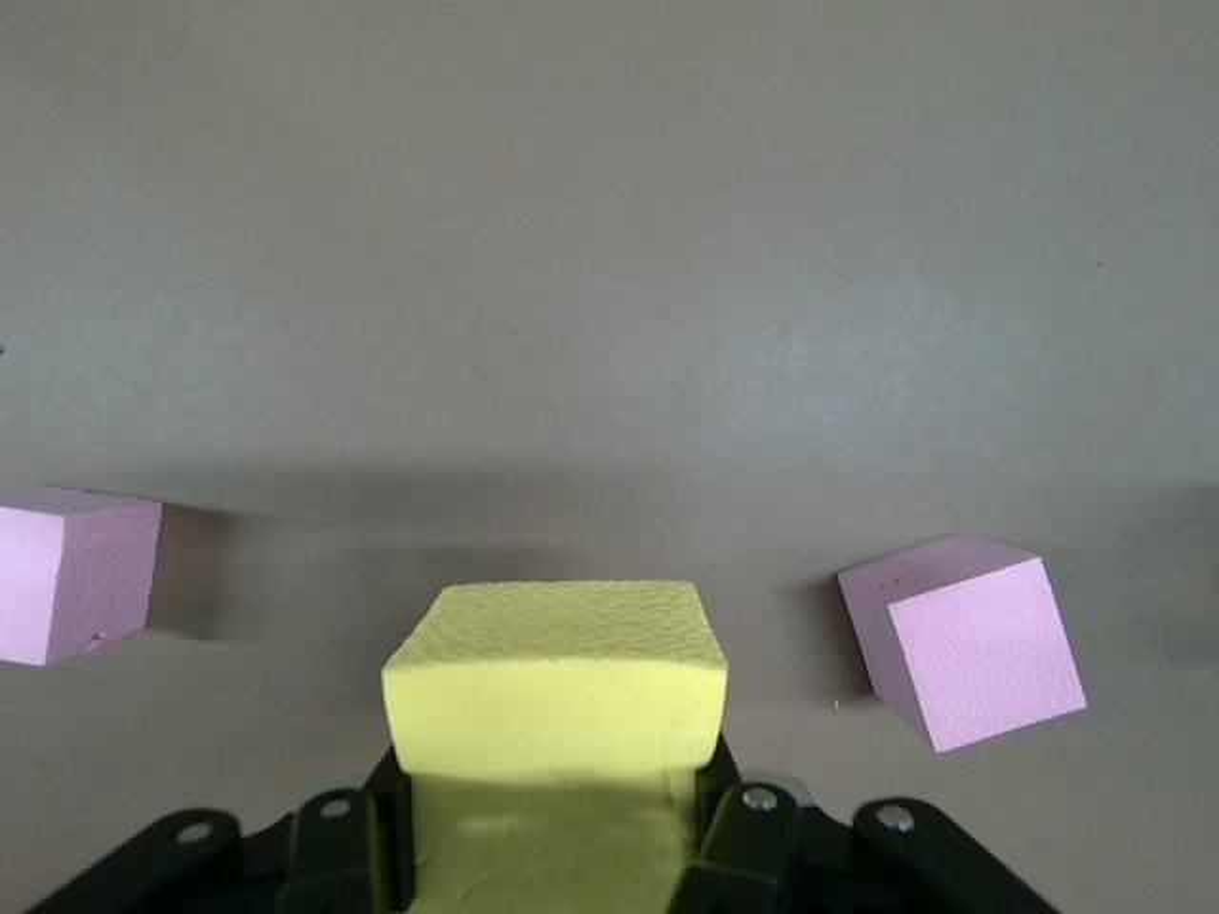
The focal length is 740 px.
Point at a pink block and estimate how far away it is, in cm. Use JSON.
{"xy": [959, 627], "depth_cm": 27.3}
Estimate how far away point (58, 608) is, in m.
0.283
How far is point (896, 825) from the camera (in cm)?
10.4
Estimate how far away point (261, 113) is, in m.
0.331
